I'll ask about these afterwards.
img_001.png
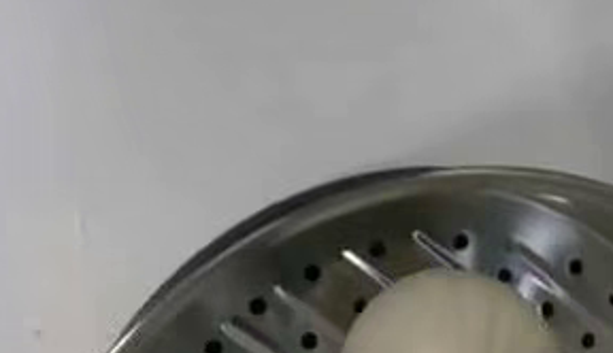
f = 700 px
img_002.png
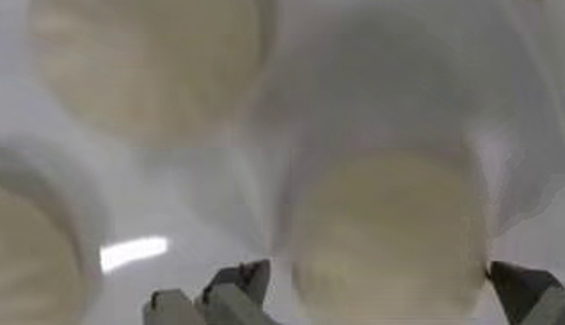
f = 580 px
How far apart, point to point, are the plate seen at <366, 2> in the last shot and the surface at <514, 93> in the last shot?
I get 71 mm.
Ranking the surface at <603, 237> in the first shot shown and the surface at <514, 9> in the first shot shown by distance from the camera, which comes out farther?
Farther: the surface at <514, 9> in the first shot shown
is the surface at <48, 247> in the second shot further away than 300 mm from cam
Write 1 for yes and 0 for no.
0
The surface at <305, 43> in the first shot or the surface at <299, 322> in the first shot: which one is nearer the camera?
The surface at <299, 322> in the first shot is in front.
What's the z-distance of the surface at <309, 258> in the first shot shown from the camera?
Maybe 276 mm.
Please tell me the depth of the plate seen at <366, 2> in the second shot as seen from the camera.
230 mm from the camera.
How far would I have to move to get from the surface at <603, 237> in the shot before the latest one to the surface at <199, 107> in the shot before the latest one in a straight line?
About 245 mm apart.
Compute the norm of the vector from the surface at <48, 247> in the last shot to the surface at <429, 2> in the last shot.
172 mm or so.
